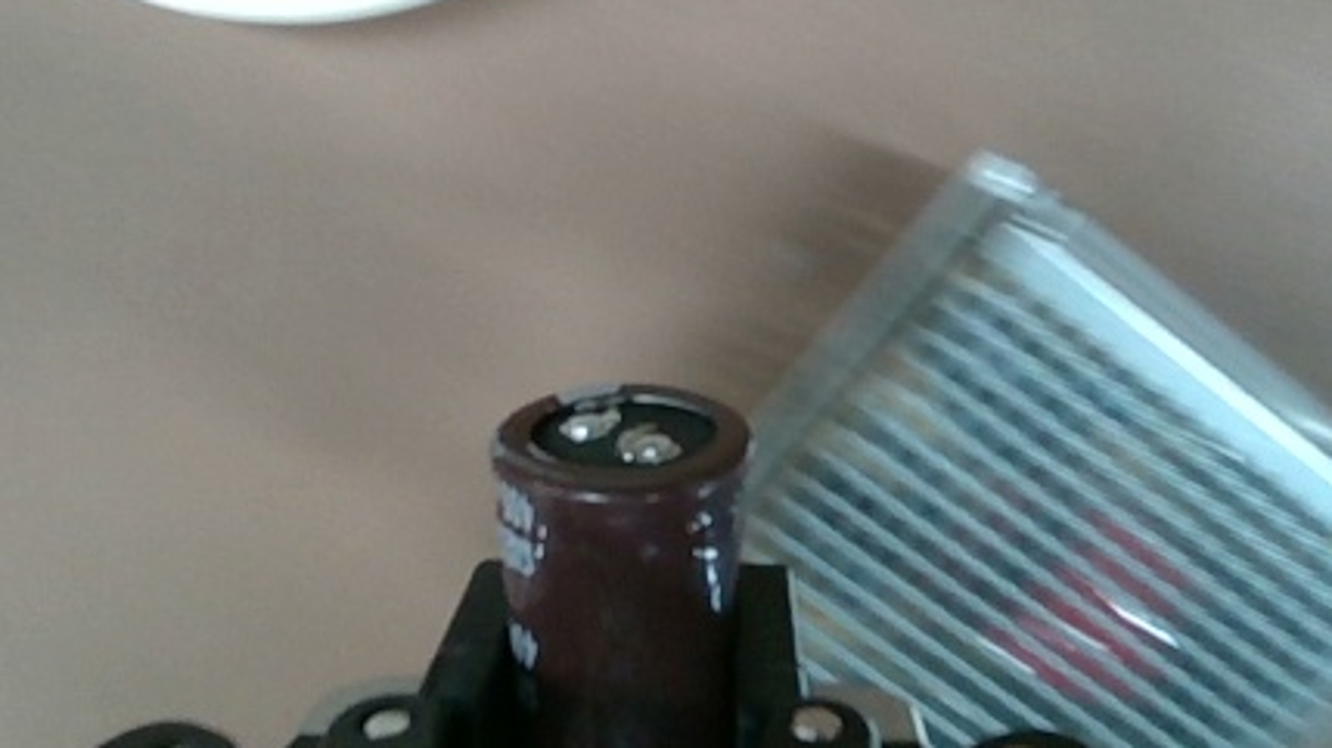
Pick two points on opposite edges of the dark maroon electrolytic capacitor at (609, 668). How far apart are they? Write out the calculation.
Actual size ≈ 2.4 cm
Opposite edges: (520, 668), (731, 668)
Size in the image = 731 − 520 = 211 px
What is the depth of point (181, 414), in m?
0.239
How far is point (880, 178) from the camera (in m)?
0.224
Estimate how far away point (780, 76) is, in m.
0.220
